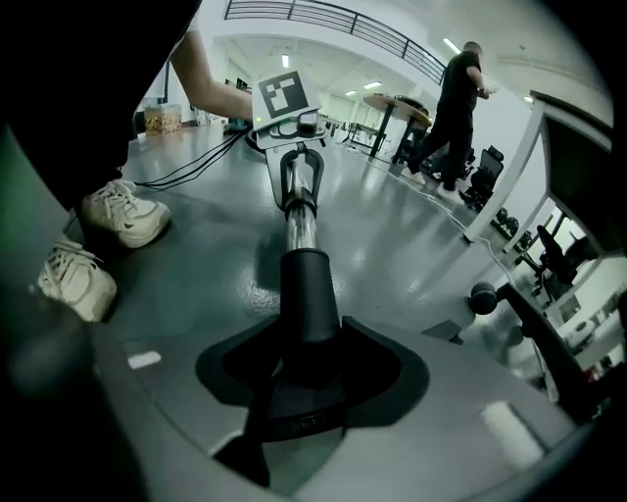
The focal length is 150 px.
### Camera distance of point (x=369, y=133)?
about 331.6 cm

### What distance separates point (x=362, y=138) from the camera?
about 368.2 cm

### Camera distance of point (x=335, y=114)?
about 645.7 cm

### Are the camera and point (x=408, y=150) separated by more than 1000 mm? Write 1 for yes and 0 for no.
1

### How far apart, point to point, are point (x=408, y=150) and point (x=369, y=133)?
about 170.5 cm

